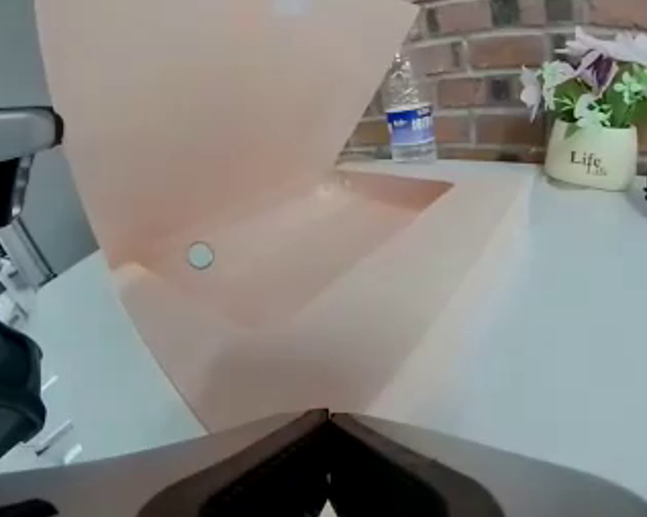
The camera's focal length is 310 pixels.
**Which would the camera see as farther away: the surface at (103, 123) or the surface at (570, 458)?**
surface at (103, 123)

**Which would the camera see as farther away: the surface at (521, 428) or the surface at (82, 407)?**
surface at (82, 407)

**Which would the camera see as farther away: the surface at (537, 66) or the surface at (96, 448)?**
surface at (537, 66)

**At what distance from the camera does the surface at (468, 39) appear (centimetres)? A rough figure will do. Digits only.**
39

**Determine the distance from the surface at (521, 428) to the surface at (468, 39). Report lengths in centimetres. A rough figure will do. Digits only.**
51

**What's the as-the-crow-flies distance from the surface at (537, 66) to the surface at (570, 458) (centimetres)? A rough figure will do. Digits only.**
49

